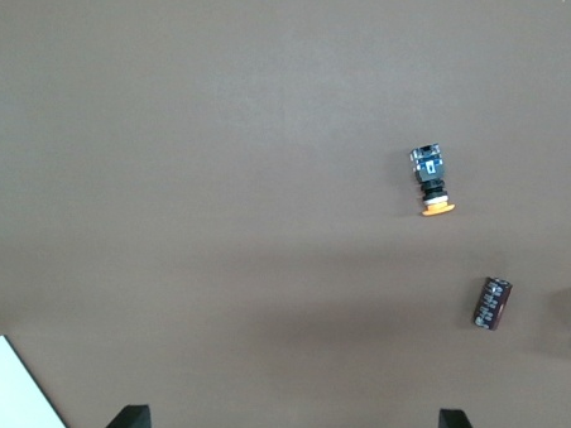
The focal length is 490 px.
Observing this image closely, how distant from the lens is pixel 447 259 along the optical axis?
23.61 inches

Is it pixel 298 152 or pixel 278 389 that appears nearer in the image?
pixel 298 152

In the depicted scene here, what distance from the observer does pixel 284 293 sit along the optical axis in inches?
24.73

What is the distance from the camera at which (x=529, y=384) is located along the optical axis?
607 millimetres

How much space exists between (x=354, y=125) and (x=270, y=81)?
0.369 feet

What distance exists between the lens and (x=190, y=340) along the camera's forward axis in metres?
0.65

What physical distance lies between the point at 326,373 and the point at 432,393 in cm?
14.4

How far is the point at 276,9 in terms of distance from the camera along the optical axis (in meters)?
0.59

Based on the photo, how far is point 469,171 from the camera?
22.98 inches

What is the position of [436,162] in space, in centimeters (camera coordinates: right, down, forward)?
(17.5, -6.0, 55.6)

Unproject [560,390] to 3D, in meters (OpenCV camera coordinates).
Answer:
(0.365, 0.235, 0.603)

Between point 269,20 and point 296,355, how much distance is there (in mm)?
417

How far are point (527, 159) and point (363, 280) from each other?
0.823ft

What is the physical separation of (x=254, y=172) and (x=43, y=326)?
0.35 m

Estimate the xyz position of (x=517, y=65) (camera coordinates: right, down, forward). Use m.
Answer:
(0.274, -0.177, 0.563)

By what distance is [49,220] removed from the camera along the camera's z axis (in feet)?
2.13

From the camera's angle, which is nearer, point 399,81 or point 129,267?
point 399,81

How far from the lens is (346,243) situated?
611mm

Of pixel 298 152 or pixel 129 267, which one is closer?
pixel 298 152

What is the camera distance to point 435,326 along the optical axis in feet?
2.01

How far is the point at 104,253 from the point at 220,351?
196mm
